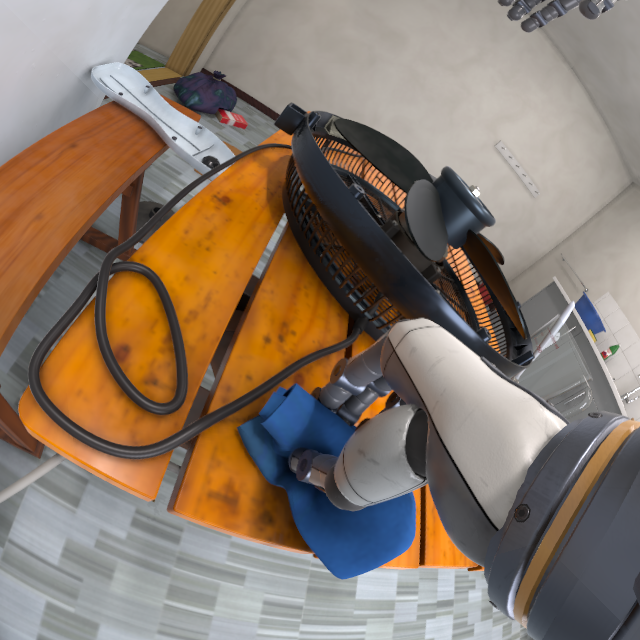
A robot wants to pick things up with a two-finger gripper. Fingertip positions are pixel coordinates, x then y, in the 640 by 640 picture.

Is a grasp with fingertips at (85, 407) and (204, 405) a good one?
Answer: No

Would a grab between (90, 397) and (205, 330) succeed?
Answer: Yes

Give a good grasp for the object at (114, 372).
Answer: [[82, 330], [191, 335]]

